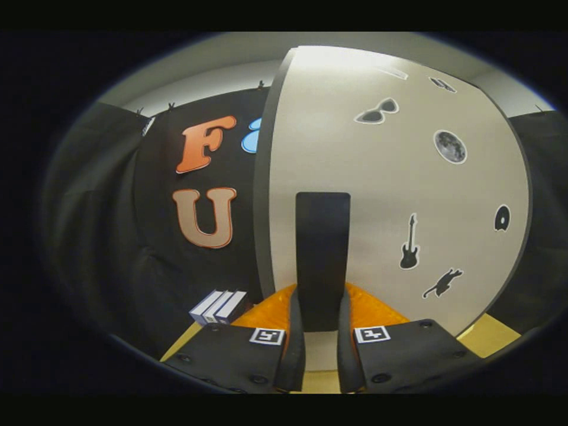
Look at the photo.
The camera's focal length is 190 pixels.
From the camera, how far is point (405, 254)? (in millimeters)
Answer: 151 mm
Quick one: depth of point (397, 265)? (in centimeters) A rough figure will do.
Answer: 15 cm
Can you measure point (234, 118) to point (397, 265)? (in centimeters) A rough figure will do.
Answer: 99 cm
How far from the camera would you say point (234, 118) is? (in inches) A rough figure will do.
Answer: 33 in
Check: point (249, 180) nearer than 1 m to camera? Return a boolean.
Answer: true
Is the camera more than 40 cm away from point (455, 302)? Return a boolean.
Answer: false
